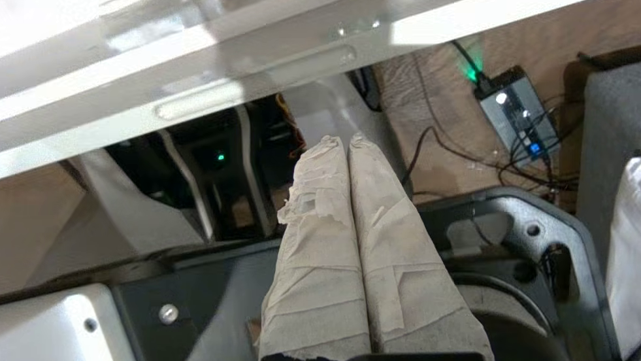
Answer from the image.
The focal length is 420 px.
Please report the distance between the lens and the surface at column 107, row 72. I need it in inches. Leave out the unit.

10.9

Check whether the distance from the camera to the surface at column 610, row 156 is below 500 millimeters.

No.

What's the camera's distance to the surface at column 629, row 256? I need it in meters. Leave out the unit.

0.670

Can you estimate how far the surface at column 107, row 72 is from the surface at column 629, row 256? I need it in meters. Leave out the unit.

0.766

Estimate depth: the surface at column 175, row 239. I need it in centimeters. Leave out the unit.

81.9

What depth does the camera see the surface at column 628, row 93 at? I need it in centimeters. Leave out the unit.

67.0

